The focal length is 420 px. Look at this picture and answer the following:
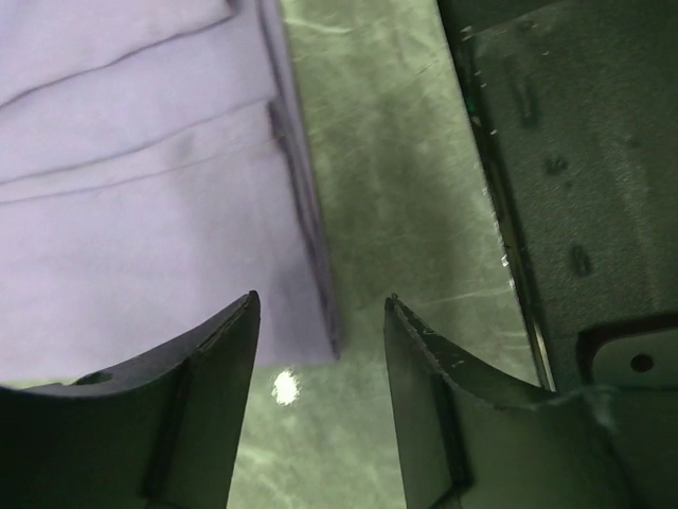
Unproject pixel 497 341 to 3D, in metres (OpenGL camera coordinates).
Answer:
(0.059, -0.031, -0.153)

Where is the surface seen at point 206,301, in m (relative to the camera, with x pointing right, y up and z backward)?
(-0.058, -0.019, -0.182)

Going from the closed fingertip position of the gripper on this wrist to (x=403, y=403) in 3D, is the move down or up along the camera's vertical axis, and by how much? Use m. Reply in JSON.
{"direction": "down", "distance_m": 0.020}

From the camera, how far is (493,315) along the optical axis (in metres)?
0.152

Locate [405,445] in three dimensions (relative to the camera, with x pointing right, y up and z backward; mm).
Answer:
(17, -47, -103)

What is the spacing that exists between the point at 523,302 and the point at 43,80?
221 mm

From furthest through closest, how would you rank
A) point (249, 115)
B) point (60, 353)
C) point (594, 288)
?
1. point (60, 353)
2. point (249, 115)
3. point (594, 288)

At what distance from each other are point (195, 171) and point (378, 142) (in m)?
0.077

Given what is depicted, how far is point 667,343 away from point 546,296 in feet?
0.126

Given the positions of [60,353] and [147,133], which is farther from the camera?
[60,353]

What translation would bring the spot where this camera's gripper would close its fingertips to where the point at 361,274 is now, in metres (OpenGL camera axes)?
(0.015, 0.011, -0.012)

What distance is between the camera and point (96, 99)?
0.177 m

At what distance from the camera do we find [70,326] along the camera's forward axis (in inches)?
8.05

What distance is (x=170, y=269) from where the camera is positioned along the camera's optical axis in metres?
0.183

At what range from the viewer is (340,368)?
0.171 metres

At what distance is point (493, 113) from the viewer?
0.455 ft

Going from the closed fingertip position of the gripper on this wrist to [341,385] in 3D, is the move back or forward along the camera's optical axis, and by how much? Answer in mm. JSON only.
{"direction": "forward", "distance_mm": 23}

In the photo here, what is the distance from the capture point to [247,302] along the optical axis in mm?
135

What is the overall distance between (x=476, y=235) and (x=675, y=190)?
60 mm

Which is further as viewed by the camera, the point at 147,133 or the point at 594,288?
the point at 147,133

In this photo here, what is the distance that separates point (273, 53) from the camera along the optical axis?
0.506 ft

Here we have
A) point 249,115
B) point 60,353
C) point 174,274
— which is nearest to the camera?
point 249,115

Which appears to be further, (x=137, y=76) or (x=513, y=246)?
(x=137, y=76)

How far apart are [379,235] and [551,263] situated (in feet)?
0.199

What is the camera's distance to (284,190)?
163mm

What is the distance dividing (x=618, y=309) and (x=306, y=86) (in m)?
0.135

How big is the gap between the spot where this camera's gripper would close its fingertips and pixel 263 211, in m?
0.047
